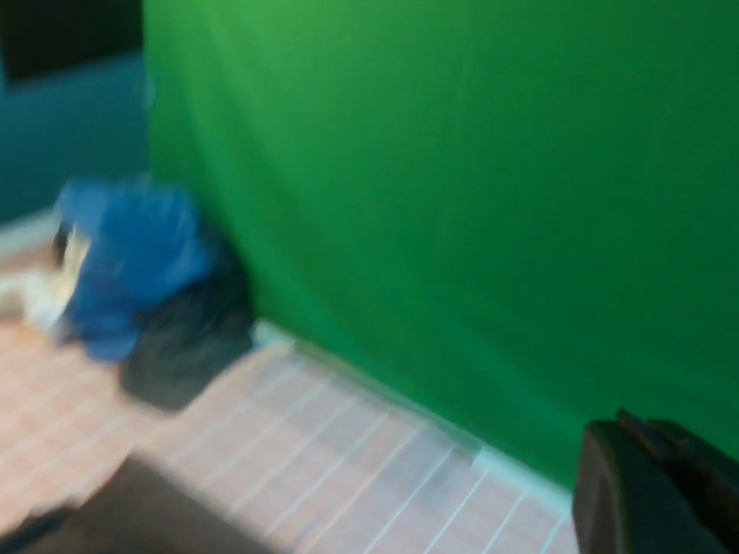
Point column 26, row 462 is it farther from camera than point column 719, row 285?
Yep

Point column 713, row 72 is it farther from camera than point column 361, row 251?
Nope

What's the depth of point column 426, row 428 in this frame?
Roughly 81.8 cm

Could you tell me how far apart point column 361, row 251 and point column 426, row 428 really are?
Roughly 22.2 cm

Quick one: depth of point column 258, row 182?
Roughly 85.5 cm

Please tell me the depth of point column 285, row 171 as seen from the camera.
Roughly 82.0 cm

